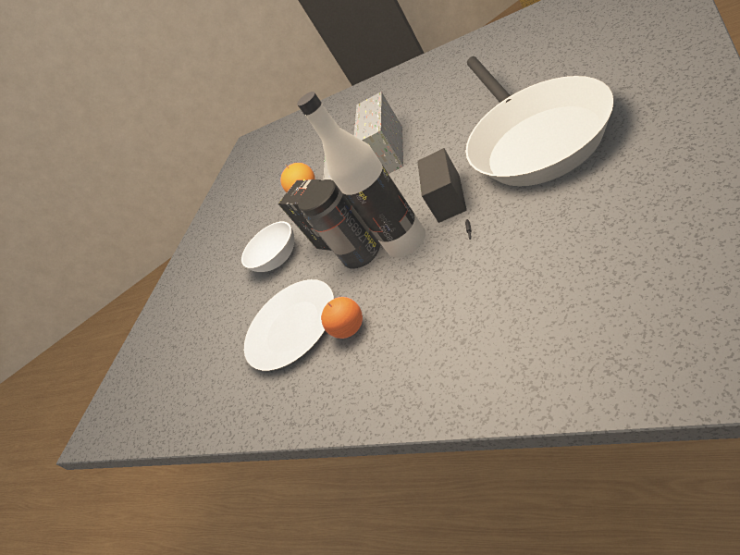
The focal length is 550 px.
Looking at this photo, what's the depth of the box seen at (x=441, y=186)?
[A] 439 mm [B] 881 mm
[B] 881 mm
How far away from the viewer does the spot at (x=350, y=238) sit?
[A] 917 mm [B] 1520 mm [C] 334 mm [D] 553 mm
[A] 917 mm
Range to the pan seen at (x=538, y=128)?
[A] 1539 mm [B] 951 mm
[B] 951 mm
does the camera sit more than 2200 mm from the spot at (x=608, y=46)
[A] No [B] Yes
[A] No
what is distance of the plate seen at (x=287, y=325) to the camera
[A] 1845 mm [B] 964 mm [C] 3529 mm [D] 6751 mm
[B] 964 mm
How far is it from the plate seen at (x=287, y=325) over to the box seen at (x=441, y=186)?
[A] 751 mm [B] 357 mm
[B] 357 mm
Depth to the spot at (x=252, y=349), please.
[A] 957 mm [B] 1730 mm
[A] 957 mm
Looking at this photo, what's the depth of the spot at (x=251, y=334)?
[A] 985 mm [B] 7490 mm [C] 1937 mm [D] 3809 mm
[A] 985 mm
